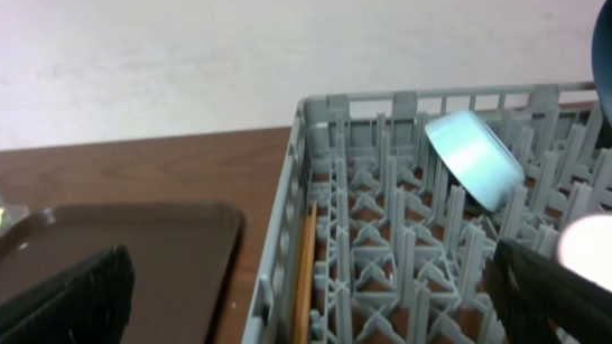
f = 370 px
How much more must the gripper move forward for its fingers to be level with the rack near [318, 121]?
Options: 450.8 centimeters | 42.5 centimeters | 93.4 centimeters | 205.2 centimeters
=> 42.5 centimeters
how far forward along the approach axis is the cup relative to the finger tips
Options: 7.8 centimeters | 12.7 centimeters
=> 12.7 centimeters
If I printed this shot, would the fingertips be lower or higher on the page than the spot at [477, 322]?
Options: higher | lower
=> higher
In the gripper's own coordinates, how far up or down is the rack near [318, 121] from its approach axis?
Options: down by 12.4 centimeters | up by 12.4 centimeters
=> down by 12.4 centimeters
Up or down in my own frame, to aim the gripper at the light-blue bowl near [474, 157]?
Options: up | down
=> down
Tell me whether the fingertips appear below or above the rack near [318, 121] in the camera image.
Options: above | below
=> below
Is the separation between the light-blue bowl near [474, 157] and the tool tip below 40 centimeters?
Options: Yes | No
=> Yes
